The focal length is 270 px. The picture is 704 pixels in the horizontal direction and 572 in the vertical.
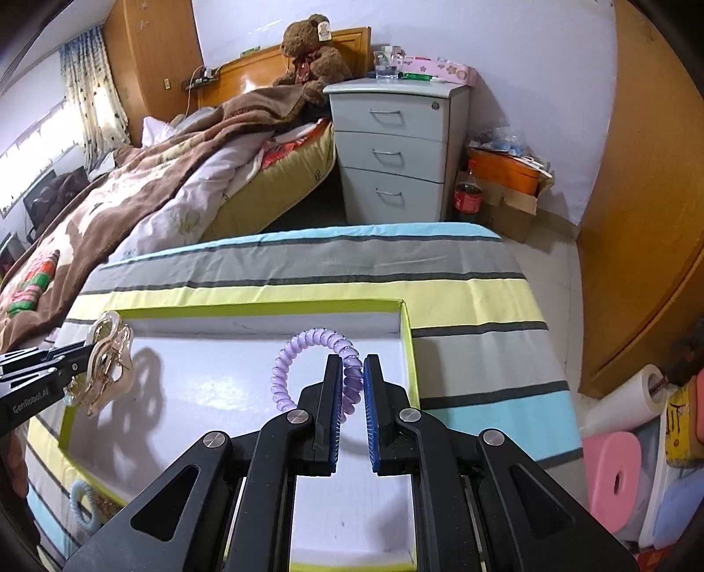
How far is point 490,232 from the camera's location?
0.248 meters

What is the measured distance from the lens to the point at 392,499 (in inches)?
4.53

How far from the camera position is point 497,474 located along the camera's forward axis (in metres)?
0.046

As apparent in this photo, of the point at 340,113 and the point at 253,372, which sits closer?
the point at 253,372

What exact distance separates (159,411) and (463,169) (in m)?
1.065

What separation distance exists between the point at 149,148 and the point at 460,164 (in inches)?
58.77

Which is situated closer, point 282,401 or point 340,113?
point 282,401

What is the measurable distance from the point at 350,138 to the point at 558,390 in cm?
89.0

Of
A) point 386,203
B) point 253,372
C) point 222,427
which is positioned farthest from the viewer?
point 386,203

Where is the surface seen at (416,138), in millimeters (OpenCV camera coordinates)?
(196, -465, 690)

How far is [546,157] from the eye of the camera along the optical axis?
0.812 m

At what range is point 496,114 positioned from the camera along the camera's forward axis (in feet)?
2.647

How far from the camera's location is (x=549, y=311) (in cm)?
73.8

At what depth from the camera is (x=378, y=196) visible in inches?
36.33

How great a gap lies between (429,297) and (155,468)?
24.3 cm

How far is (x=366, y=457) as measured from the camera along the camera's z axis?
0.133 meters

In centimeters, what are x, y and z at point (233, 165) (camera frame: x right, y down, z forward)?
(-32.1, -35.8, 63.5)
